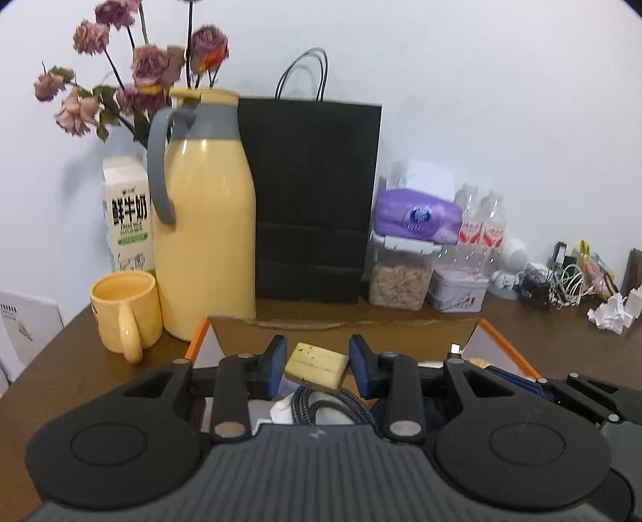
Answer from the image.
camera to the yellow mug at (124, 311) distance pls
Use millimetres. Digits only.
279

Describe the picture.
A black gripper reaches toward an open box on a brown table, with a yellow jug, a mug, a black paper bag, flowers and other household items behind it.

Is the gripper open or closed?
The gripper is open, with its two fingers apart.

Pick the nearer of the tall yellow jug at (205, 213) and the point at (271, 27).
tall yellow jug at (205, 213)

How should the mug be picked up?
By its handle, keeping it upright.

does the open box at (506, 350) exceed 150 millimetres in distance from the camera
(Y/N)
Y

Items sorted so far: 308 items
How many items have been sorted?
308 items have been sorted so far.

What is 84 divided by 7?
84 divided by 7 is 12.

